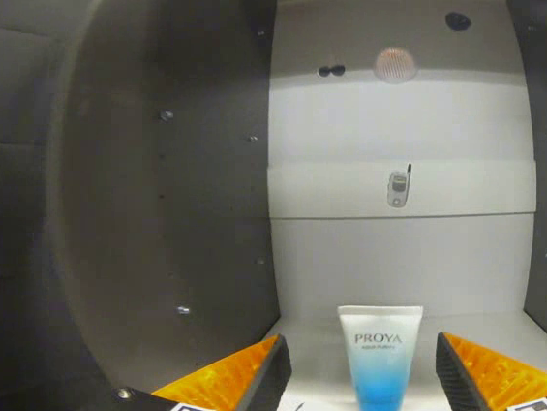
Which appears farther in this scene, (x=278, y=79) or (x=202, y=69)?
(x=278, y=79)

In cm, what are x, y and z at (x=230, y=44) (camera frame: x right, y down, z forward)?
(-5.7, -19.1, 29.5)

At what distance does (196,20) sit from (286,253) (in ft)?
1.031

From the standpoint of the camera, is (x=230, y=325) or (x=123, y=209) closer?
(x=123, y=209)

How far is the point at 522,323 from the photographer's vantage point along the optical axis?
268mm

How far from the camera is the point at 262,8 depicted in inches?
13.81

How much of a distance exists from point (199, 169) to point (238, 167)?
7.1cm

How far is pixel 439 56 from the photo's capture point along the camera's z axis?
321mm

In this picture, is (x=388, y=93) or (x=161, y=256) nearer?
(x=161, y=256)

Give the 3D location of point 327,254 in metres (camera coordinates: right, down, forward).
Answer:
(0.064, 0.068, 0.376)

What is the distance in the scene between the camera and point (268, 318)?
37.5 cm

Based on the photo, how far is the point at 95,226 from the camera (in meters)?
0.162

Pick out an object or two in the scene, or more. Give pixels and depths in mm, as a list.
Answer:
- open cabinet [205, 165]: 274 mm
- phone sticker [398, 188]: 341 mm

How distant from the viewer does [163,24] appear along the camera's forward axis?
0.634ft

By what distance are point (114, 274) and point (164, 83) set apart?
0.151m

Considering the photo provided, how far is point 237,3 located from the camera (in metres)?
0.289

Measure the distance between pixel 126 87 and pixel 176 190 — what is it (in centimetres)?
9.6

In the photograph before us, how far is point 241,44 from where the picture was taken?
316 millimetres
